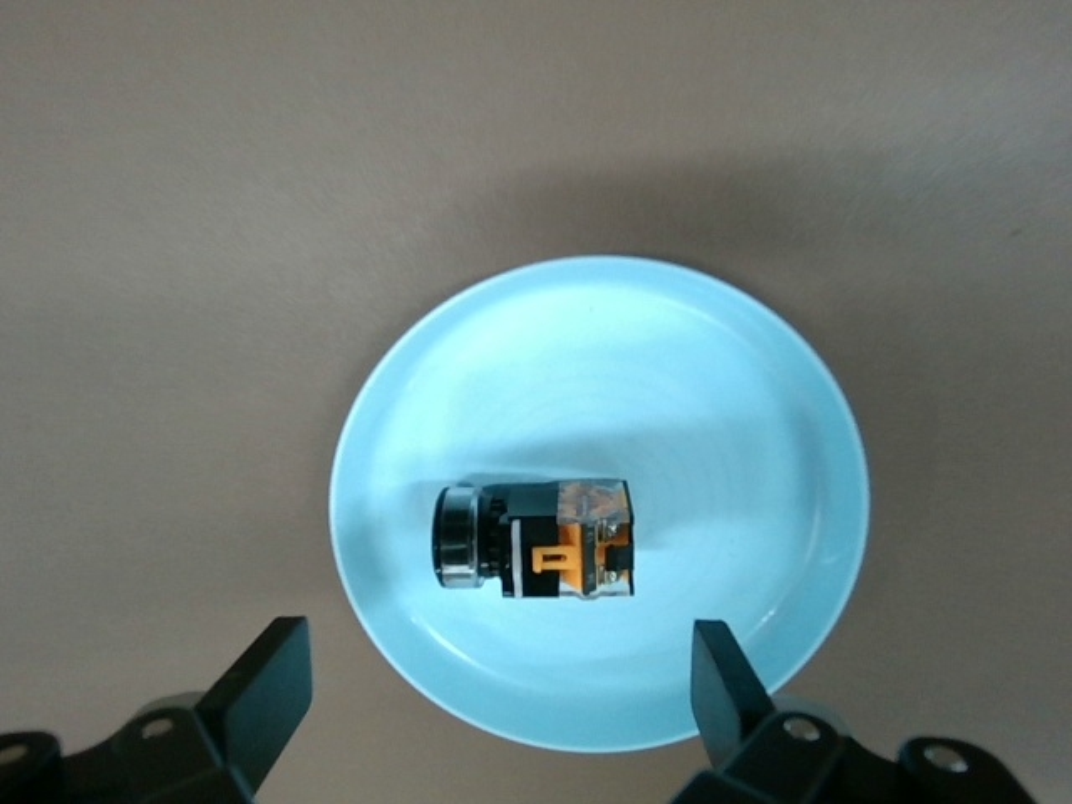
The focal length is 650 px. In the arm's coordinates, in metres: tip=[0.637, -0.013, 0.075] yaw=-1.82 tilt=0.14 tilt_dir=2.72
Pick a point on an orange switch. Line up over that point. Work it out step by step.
Orange switch: pixel (540, 540)
Where the gripper would land: (512, 572)
Offset right in the image ≈ 0.009 m
Offset up in the image ≈ 0.010 m
Image right, in the arm's axes = (cos(yaw), sin(yaw)) = (cos(-1.82), sin(-1.82)) = (-0.247, -0.969)
Image up, in the arm's axes = (-sin(yaw), cos(yaw)) = (0.969, -0.247)
Move = offset right * image right + offset up * image up = 0.009 * (-0.247, -0.969) + 0.010 * (0.969, -0.247) = (0.007, -0.011) m
Goal = tip + move = (0.637, -0.013) + (0.007, -0.011) = (0.644, -0.024) m
Length of the move = sqrt(0.007^2 + (-0.011)^2) = 0.013 m
Already lined up (within 0.02 m)? 0.013 < 0.02, so yes
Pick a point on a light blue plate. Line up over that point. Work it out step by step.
Light blue plate: pixel (603, 369)
Where the gripper would land: (512, 572)
Offset right in the image ≈ 0.031 m
Offset up in the image ≈ 0.061 m
Image right, in the arm's axes = (cos(yaw), sin(yaw)) = (cos(-1.82), sin(-1.82)) = (-0.247, -0.969)
Image up, in the arm's axes = (-sin(yaw), cos(yaw)) = (0.969, -0.247)
Move = offset right * image right + offset up * image up = 0.031 * (-0.247, -0.969) + 0.061 * (0.969, -0.247) = (0.051, -0.045) m
Goal = tip + move = (0.637, -0.013) + (0.051, -0.045) = (0.688, -0.058) m
Length of the move = sqrt(0.051^2 + (-0.045)^2) = 0.068 m
Already lined up (within 0.02 m)? 0.068 >= 0.02, so no
